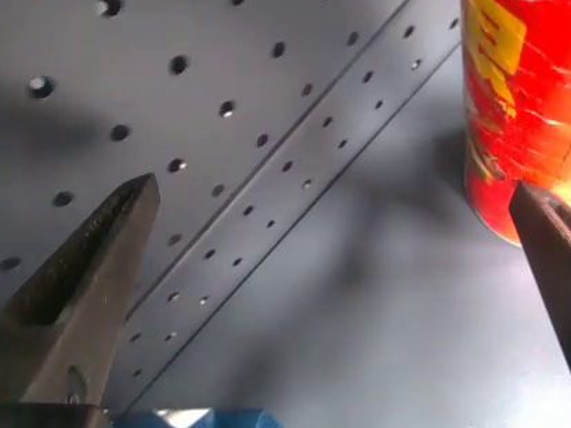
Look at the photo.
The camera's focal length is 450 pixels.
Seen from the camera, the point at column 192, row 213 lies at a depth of 168 mm.
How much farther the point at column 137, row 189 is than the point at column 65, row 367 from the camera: 37 mm.
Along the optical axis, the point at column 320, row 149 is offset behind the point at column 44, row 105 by 88 mm.
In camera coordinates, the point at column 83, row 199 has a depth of 132 mm.
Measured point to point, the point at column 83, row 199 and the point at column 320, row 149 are 99 mm apart.
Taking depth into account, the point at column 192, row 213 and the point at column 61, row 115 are 65 mm apart.
